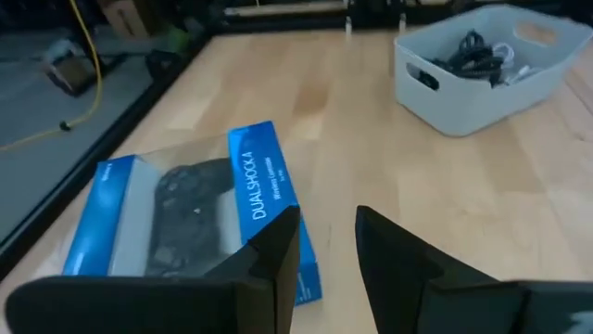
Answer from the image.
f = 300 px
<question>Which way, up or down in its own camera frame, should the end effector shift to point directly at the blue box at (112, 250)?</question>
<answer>Down</answer>
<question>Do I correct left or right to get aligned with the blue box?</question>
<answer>Left</answer>
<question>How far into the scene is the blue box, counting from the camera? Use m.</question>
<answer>~0.223 metres</answer>
